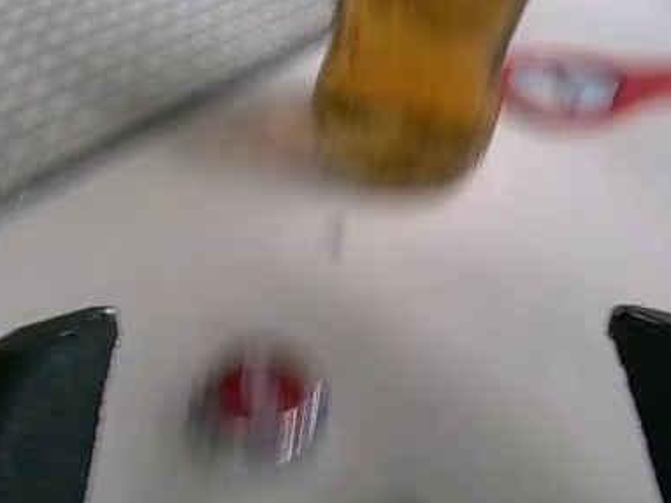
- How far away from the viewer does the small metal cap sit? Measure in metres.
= 0.140
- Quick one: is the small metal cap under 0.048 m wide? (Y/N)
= Y
